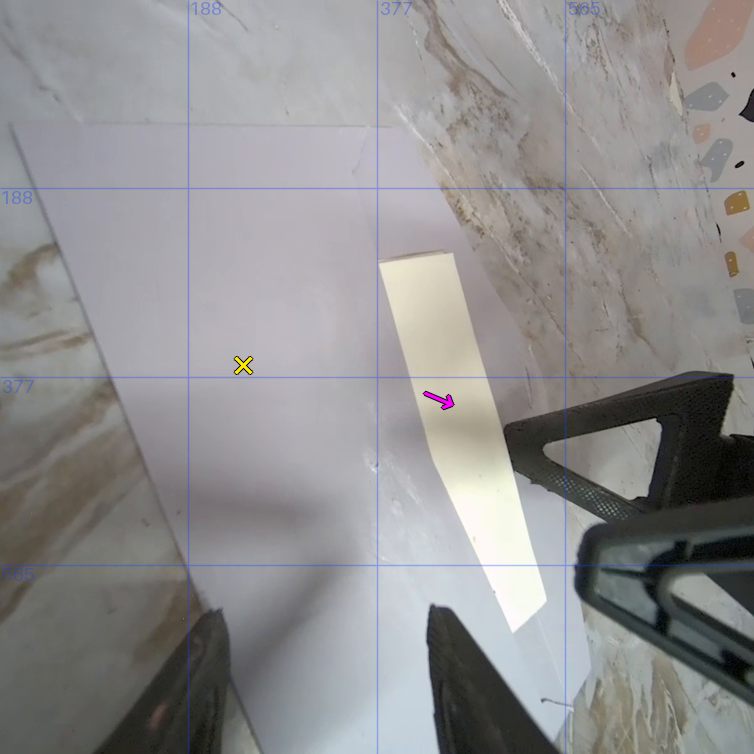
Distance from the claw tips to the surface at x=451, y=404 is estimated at 0.090 metres.
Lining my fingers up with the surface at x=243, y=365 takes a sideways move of 0.021 metres to the left.
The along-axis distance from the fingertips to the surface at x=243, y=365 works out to 0.042 metres.
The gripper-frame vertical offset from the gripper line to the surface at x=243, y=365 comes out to 0.045 metres up.
